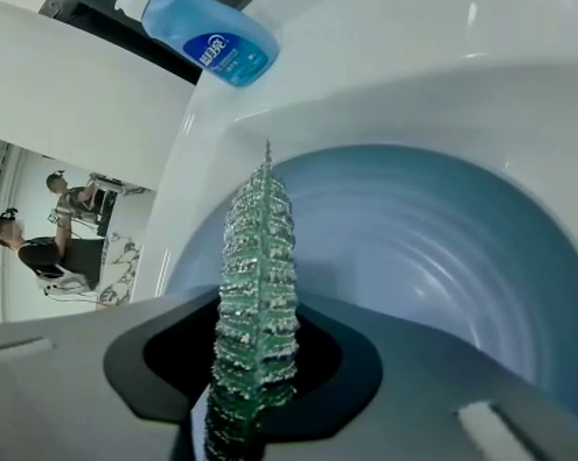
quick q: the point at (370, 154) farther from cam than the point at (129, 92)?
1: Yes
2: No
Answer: 2: No
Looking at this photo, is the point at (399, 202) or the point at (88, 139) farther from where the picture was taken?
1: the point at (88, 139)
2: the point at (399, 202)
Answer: 1: the point at (88, 139)
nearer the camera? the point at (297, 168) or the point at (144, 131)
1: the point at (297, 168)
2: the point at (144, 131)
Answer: 1: the point at (297, 168)
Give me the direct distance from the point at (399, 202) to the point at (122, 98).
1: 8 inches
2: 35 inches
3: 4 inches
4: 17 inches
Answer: 4: 17 inches
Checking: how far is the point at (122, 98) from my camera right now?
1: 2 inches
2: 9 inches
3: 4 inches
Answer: 2: 9 inches
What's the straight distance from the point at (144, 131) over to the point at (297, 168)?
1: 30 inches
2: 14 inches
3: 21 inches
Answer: 2: 14 inches
